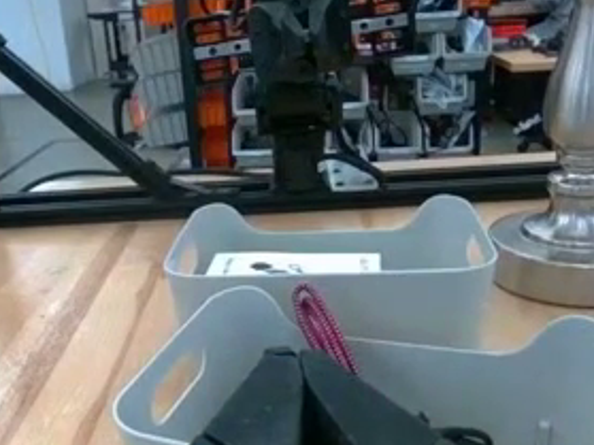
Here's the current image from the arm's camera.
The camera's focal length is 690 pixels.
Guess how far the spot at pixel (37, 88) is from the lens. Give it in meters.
0.715 meters
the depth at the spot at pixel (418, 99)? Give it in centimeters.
221.7 centimeters
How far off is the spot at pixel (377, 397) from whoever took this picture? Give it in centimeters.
8.5 centimeters
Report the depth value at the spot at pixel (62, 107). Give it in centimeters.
72.2 centimeters
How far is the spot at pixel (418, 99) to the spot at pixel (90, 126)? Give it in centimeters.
162.4 centimeters
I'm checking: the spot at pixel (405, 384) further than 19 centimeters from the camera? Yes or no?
yes
